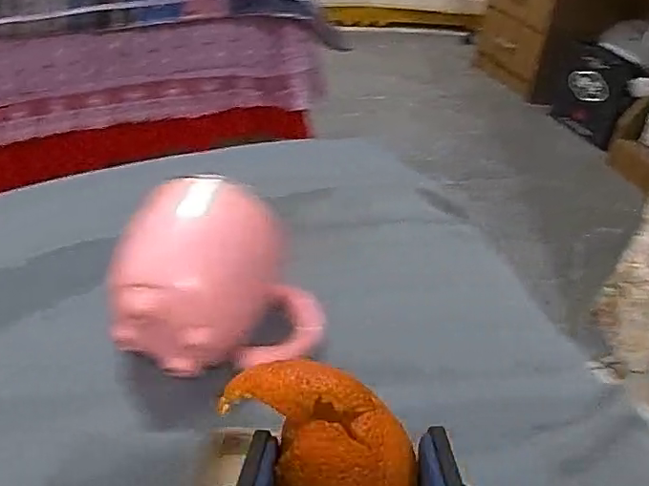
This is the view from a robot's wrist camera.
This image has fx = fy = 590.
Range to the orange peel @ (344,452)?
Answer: roughly 0.105 meters
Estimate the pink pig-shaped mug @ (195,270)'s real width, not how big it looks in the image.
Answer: roughly 0.085 meters
